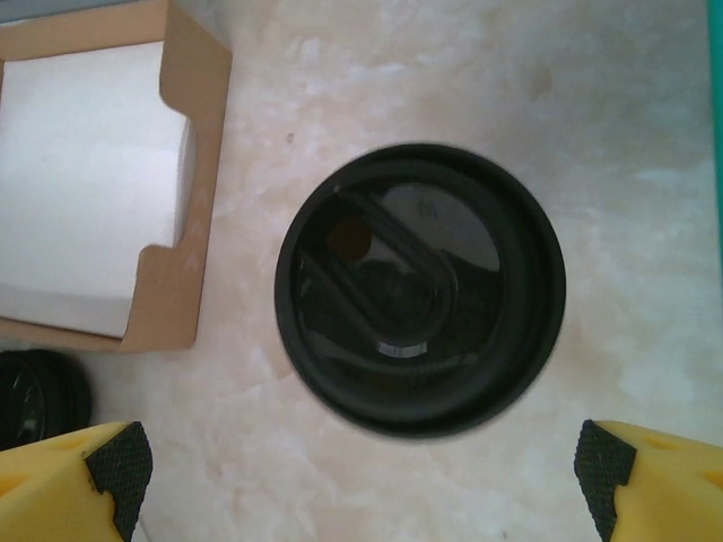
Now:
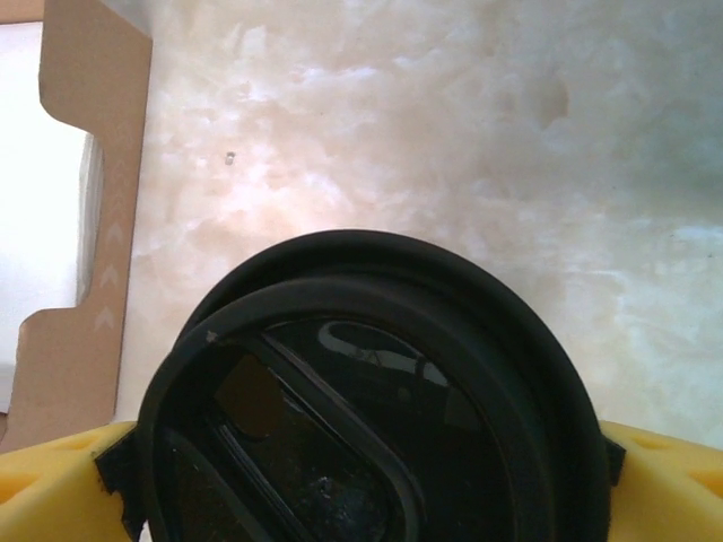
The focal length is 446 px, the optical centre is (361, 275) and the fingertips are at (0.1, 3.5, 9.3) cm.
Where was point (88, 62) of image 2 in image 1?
[190, 67]
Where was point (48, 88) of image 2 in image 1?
[165, 84]
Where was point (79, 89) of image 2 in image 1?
[184, 86]
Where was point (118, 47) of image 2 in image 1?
[209, 57]
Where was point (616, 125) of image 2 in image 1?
[588, 96]
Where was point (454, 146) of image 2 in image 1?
[464, 119]
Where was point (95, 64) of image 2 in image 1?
[194, 69]
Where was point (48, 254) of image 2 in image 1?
[152, 211]
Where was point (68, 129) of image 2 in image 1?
[170, 118]
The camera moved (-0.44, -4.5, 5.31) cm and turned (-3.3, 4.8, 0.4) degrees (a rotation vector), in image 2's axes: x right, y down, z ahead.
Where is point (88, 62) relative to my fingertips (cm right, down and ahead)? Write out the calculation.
Same point in image 1: (190, 67)
Lens distortion: small
Without the rotation = (190, 67) rotated by (3.3, -4.8, -0.4) degrees = (138, 28)
Shift in x = 138 - 88 = 50 px
Pixels from centre = 138 - 361 = -223 px
Depth = (focal length * move right - pixels from centre * move ahead) / shift = (446 * (-0.44) - (-223) * 5.31) / 50 = (-196.24 - (-1184.13)) / 50 = 987.89 / 50 = 19.8 cm
Right of the camera: about -12.3 cm
Down from the camera: about -9.6 cm
Offset = (right, down, depth) - fingertips = (-12.3, -9.6, 19.8) - (0.1, 3.5, 9.3) = (-12.4, -13.1, 10.5) cm
Between the fingers? no
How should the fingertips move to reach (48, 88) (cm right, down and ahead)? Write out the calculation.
Same point in image 1: (165, 84)
Lens distortion: small
Without the rotation = (165, 84) rotated by (3.3, -4.8, -0.4) degrees = (111, 45)
Shift in x = 111 - 48 = 63 px
Pixels from centre = 111 - 361 = -250 px
Depth = (focal length * move right - pixels from centre * move ahead) / shift = (446 * (-0.44) - (-250) * 5.31) / 63 = (-196.24 - (-1327.5)) / 63 = 1131.26 / 63 = 18.0 cm
Right of the camera: about -12.9 cm
Down from the camera: about -7.6 cm
Offset = (right, down, depth) - fingertips = (-12.9, -7.6, 18.0) - (0.1, 3.5, 9.3) = (-13.0, -11.1, 8.7) cm
Between the fingers? no
